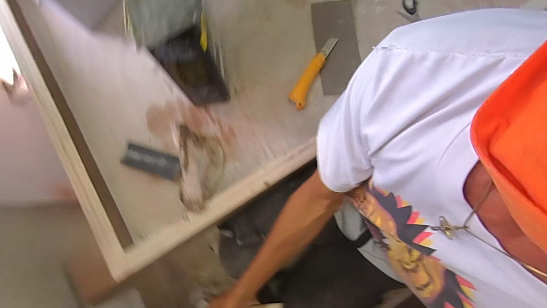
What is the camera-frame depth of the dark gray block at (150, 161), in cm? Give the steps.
Opposite edges: (124, 152), (180, 171)
Actual size across the line of sight ≈ 12.2 cm
Size in pixels = √((180 − 124)² + (171 − 152)²) = 59 px
Focal length ≈ 250 px
Distance from the camera = focal length × actual size ÷ size in pixels = 250 × 12.2 ÷ 59 = 51.7 cm
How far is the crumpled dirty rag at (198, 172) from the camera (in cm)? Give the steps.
Opposite edges: (184, 124), (195, 212)
Actual size across the line of sight ≈ 17.4 cm
Size in pixels = √((195 − 184)² + (212 − 124)²) = 89 px
Distance from the camera = focal length × actual size ÷ size in pixels = 250 × 17.4 ÷ 89 = 48.9 cm
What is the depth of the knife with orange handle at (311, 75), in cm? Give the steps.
Opposite edges: (331, 38), (296, 108)
Actual size across the line of sight ≈ 17.0 cm
Size in pixels = √((331 − 296)² + (108 − 38)²) = 78 px
Distance from the camera = focal length × actual size ÷ size in pixels = 250 × 17.0 ÷ 78 = 54.5 cm
